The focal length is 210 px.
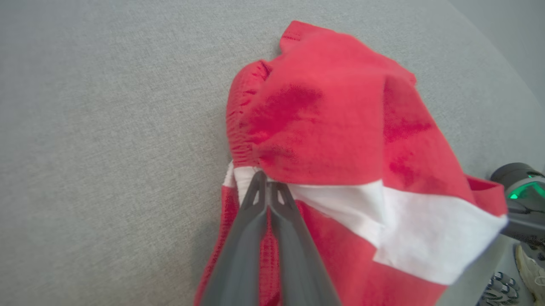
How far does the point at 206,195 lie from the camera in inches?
5.27

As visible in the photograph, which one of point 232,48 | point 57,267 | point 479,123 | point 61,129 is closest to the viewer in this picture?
point 57,267

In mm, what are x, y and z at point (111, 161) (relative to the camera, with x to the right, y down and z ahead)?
(-98, 0, 125)

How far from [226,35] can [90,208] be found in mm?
176

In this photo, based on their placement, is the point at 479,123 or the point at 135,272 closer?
the point at 135,272

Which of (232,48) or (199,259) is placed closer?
(199,259)

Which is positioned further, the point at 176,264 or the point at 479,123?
the point at 479,123

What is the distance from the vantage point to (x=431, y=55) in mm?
315

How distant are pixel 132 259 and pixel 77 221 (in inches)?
1.44

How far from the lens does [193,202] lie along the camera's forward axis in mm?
130

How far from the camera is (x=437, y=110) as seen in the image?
0.844 feet

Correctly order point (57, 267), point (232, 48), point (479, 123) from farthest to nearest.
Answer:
1. point (479, 123)
2. point (232, 48)
3. point (57, 267)

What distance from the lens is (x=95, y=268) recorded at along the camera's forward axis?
0.343 ft

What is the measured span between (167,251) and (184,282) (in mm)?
20

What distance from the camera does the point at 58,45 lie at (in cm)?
14.5

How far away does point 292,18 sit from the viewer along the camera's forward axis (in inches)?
9.33

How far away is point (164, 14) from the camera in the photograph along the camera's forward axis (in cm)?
18.6

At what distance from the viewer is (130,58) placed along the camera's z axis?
6.14 inches

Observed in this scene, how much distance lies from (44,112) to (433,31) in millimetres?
527

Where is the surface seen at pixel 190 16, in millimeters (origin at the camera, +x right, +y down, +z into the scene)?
(-78, -139, 194)

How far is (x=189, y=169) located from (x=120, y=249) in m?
0.057

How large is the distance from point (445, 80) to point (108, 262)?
0.428 meters

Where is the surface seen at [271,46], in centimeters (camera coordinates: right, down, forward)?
(-0.1, -11.5, 20.5)
